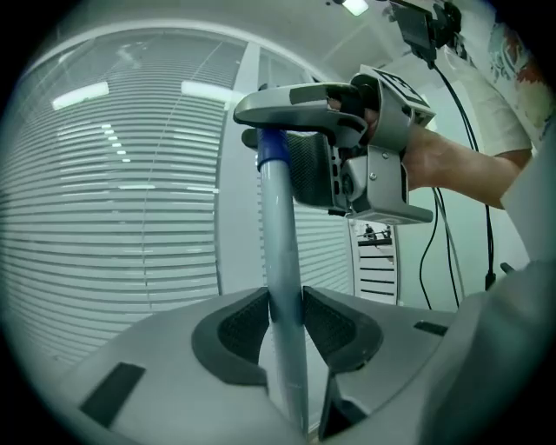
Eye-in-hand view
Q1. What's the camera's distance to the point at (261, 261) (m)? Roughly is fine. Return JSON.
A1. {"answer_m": 0.28}

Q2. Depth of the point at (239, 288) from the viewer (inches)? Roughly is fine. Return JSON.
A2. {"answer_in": 10}

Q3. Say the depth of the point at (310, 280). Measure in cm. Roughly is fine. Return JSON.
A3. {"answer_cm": 36}

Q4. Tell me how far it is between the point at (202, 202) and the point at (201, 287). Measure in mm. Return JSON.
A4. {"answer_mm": 168}

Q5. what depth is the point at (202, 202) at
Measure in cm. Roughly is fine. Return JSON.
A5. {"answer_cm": 24}

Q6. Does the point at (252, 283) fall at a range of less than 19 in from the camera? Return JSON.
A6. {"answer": true}

